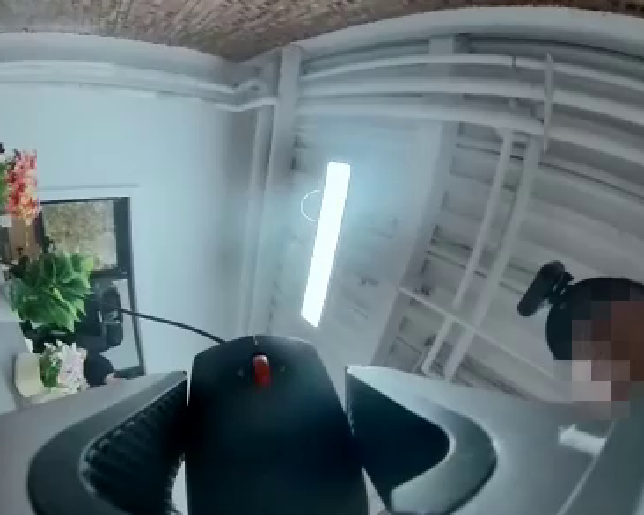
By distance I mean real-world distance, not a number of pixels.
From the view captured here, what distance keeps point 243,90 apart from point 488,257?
2375 mm

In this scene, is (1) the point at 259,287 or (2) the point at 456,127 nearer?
(2) the point at 456,127

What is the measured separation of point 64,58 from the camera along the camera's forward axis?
3.736 feet

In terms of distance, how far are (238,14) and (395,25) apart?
98.3cm

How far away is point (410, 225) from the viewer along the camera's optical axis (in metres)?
1.765

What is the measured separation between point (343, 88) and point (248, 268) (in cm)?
191.8

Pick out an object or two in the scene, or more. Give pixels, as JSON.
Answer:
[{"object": "black computer mouse", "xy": [273, 470]}]

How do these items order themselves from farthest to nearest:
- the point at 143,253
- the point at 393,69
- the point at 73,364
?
the point at 143,253
the point at 393,69
the point at 73,364

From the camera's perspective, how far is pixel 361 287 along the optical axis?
7.844 ft

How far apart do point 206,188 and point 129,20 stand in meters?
1.667

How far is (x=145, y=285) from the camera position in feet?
7.894

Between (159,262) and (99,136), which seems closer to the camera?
(99,136)

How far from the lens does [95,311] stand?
1.472m

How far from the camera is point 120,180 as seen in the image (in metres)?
1.854

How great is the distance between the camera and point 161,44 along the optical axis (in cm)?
163.1

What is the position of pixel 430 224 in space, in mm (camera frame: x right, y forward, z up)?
(752, 1830, 225)

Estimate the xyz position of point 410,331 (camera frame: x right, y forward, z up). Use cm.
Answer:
(71.8, 211.3, -58.6)

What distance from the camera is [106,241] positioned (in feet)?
6.867
